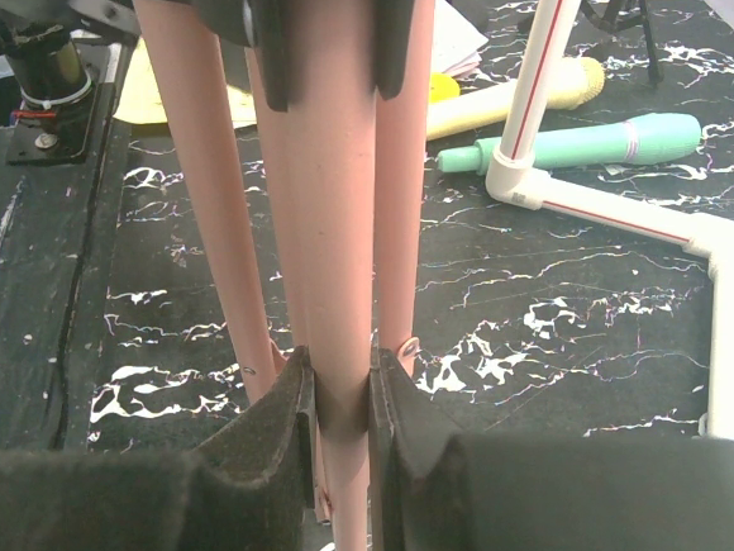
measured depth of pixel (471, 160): 48.7 centimetres
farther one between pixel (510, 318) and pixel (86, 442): pixel (510, 318)
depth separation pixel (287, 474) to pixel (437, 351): 33.0 centimetres
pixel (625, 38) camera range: 65.7 centimetres
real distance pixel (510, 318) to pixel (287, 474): 36.8 centimetres
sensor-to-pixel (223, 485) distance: 4.2 centimetres
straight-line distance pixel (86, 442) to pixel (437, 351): 24.1 centimetres
